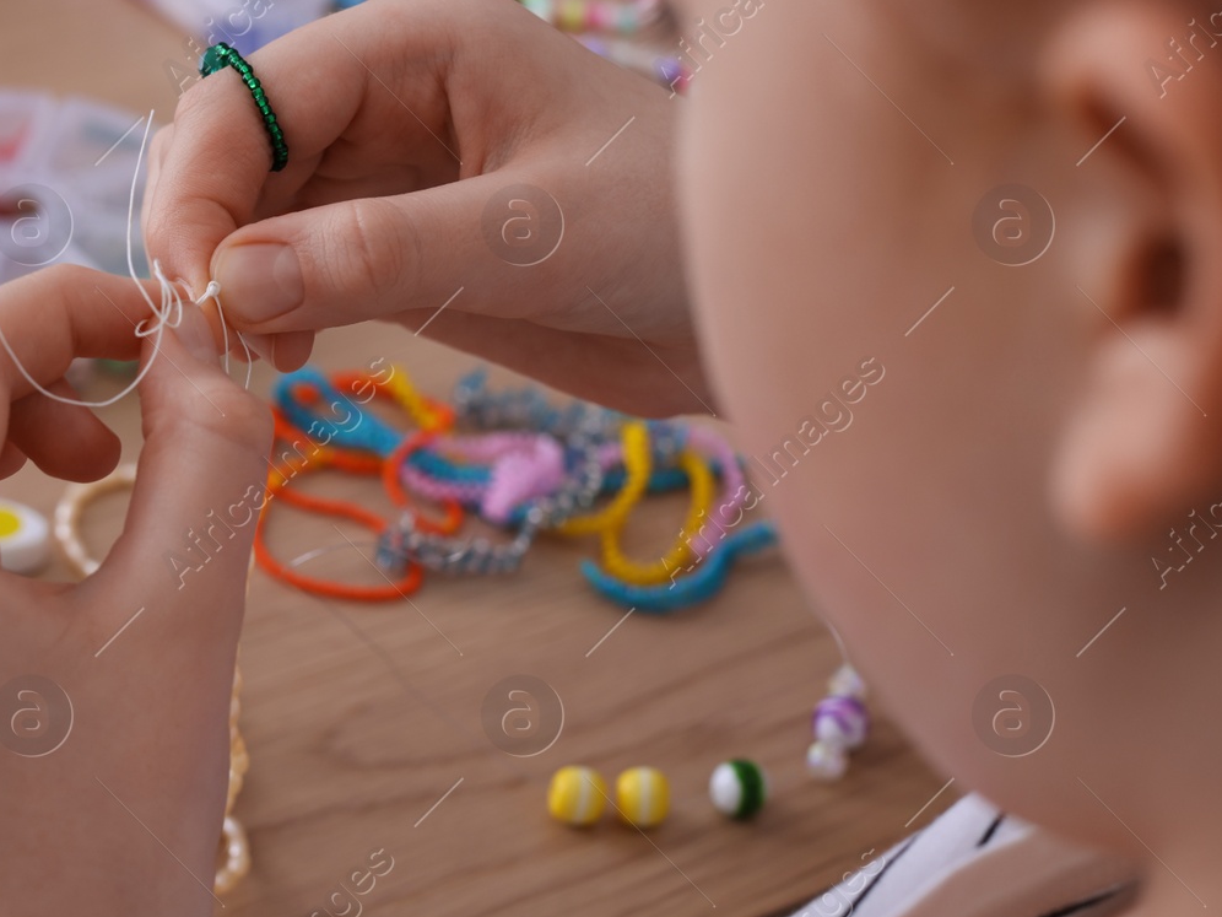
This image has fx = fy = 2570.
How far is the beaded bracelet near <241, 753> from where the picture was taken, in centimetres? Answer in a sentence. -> From the viewpoint of this photo, the beaded bracelet near <241, 753> is 45.6 centimetres away.
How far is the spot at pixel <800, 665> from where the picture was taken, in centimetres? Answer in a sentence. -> From the viewpoint of this photo, the spot at pixel <800, 665> is 48.1 centimetres away.
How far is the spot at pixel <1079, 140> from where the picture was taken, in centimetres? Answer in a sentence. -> From the viewpoint of this photo, the spot at pixel <1079, 140> is 30.1 centimetres away.
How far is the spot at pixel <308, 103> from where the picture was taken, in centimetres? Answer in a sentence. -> From the viewpoint of this photo, the spot at pixel <308, 103> is 45.0 centimetres away.
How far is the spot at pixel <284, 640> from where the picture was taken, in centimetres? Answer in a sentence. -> From the viewpoint of this photo, the spot at pixel <284, 640> is 47.8 centimetres away.
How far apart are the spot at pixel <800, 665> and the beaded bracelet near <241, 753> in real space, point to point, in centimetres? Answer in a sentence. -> The direct distance between the spot at pixel <800, 665> and the beaded bracelet near <241, 753> works out to 10.8 centimetres.
